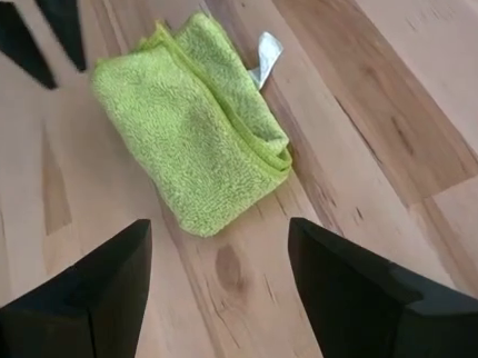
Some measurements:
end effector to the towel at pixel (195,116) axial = 12.6 centimeters
